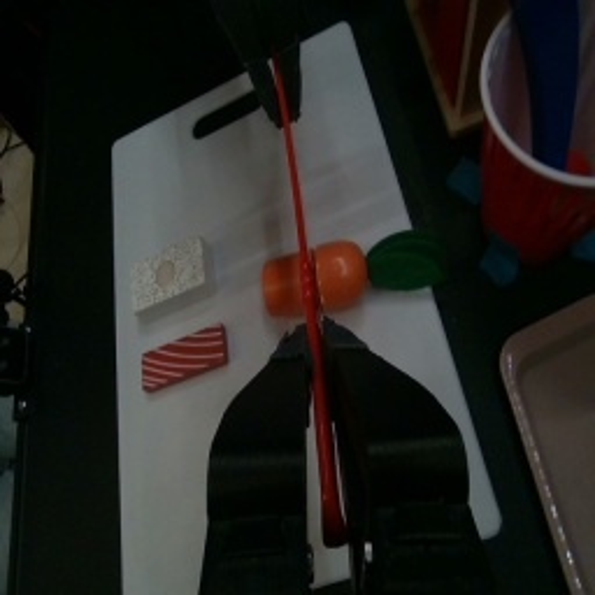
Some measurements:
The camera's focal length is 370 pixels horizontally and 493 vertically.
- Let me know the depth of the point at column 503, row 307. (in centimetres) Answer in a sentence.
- Relative to the camera, the point at column 503, row 307 sits at a depth of 26.7 cm.
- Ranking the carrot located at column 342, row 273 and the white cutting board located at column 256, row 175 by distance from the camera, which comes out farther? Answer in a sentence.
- Of the two, the carrot located at column 342, row 273 and the white cutting board located at column 256, row 175, the farther is the white cutting board.
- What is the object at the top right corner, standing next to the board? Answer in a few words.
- A red cup with a white rim
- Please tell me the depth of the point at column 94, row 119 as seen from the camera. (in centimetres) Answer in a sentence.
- In this image, the depth of the point at column 94, row 119 is roughly 42.8 cm.
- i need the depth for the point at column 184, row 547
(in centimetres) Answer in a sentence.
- Seen from the camera, the point at column 184, row 547 lies at a depth of 26.7 cm.
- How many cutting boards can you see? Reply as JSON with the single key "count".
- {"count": 1}
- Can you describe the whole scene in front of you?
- I'm looking down past my black gripper at a dimly lit dark surface with toy food laid out on a white board. A long, thin red object passes over a toy carrot with a green top, and a speckled white block and a red piece with pale stripes lie to the left. On the right are a container with a blue item in it and part of a pinkish-brown tray.
